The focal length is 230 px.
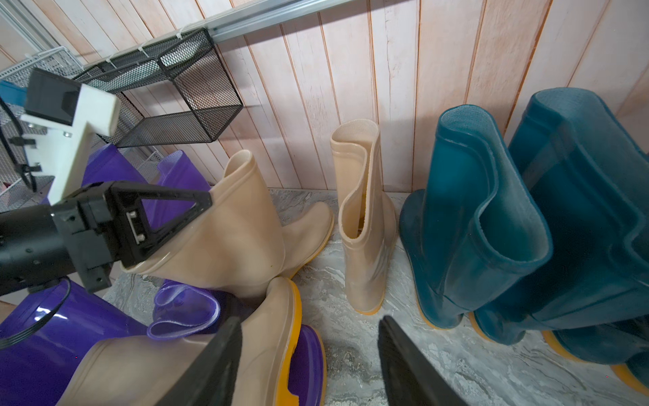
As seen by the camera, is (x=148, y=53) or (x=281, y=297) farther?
(x=148, y=53)

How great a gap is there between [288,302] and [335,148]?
0.205 m

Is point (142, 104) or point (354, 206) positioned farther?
point (142, 104)

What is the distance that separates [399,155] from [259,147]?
0.350 meters

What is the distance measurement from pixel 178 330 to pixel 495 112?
546 mm

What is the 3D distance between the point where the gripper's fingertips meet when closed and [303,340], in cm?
28.7

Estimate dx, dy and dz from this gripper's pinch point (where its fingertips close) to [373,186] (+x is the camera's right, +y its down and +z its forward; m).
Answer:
(0.059, -0.063, 0.122)

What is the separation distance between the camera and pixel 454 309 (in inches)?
9.99

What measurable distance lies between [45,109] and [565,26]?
52.3cm

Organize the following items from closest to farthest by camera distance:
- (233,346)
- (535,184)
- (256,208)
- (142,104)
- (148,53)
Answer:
(233,346)
(535,184)
(256,208)
(148,53)
(142,104)

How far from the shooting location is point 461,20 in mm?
302

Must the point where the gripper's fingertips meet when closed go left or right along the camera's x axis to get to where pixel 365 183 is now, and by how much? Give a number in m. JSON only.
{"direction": "right", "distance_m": 0.055}

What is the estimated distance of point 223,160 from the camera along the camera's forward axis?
0.701 m

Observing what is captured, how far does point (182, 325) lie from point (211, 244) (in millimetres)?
114

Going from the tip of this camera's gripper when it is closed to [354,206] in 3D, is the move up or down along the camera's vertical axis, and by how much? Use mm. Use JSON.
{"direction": "up", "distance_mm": 46}

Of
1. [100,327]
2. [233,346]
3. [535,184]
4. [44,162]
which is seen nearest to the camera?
[233,346]

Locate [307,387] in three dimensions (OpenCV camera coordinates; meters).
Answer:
(-0.005, 0.236, 0.306)

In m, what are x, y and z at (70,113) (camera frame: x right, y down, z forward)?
(-0.174, -0.059, 0.164)

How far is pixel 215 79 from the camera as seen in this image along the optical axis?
17.79 inches

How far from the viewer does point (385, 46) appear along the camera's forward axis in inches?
13.99

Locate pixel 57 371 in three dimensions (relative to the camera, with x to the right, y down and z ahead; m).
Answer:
(-0.330, 0.209, 0.294)

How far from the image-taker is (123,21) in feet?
1.558

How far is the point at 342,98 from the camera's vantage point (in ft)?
1.445

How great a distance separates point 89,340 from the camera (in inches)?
12.58

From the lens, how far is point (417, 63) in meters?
0.355

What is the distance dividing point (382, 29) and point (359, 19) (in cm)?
3.8

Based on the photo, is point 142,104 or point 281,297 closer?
point 281,297
